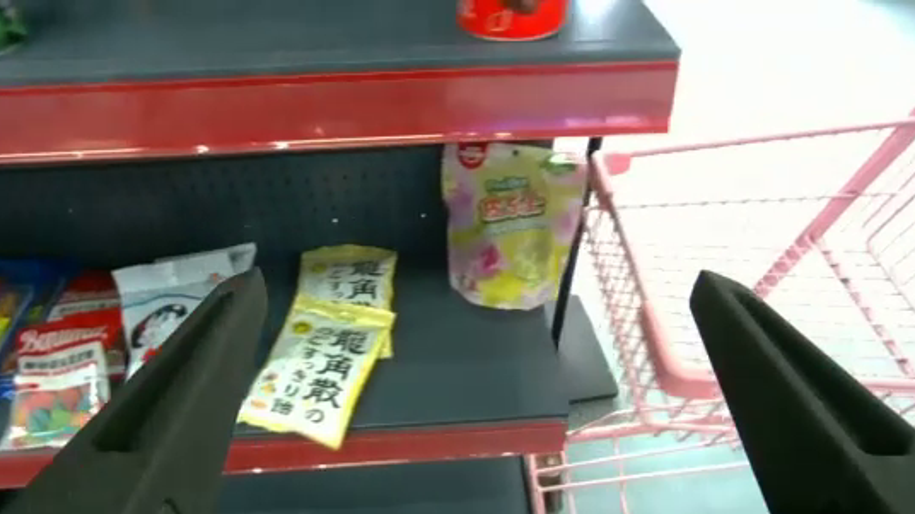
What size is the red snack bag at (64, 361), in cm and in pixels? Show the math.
Actual size: about 15.5 cm
Endpoints: (52, 445), (72, 317)
Apparent size = sqrt((72 - 52)^2 + (445 - 317)^2) = 130 px
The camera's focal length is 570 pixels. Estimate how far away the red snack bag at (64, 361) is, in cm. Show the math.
Distance from the camera = focal length * actual size / apparent size = 570 * 15.5 / 130 = 68.0 cm
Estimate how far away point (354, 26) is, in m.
0.345
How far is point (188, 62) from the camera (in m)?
0.315
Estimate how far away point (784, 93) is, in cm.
231.7
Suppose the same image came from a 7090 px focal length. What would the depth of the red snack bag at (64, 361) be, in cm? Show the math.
Distance from the camera = focal length * actual size / apparent size = 7090 * 15.5 / 130 = 845.3 cm
